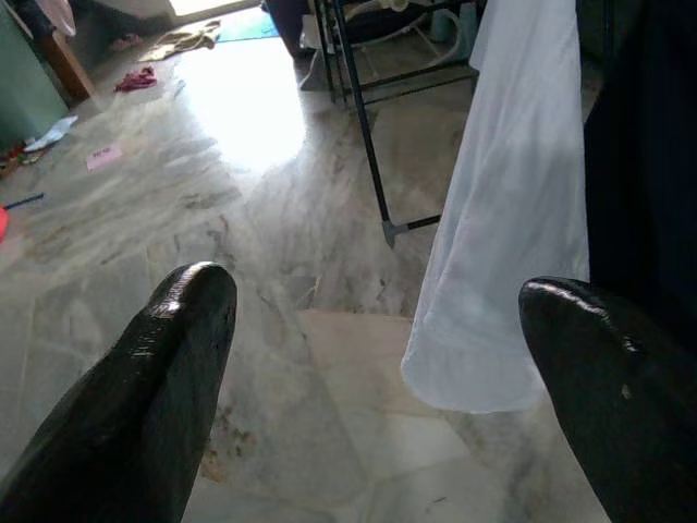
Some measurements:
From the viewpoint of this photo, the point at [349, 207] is 123.3 cm away.
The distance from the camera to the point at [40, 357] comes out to 103.7 cm.
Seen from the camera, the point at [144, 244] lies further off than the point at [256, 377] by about 35.7 cm.
